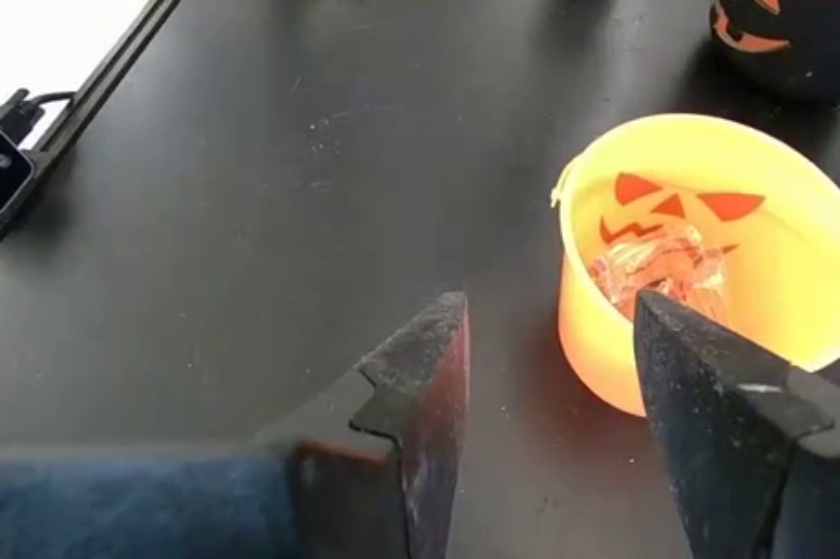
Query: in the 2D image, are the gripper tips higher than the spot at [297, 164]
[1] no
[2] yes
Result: 1
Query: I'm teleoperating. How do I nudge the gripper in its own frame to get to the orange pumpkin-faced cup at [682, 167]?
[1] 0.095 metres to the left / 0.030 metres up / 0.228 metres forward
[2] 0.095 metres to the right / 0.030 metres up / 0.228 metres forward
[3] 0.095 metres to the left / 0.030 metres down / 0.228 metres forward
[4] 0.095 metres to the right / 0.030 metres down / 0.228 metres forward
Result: 4
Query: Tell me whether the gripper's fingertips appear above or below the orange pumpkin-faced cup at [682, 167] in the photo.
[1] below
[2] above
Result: 1
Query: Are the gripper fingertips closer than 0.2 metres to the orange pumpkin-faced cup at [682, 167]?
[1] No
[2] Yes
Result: 1
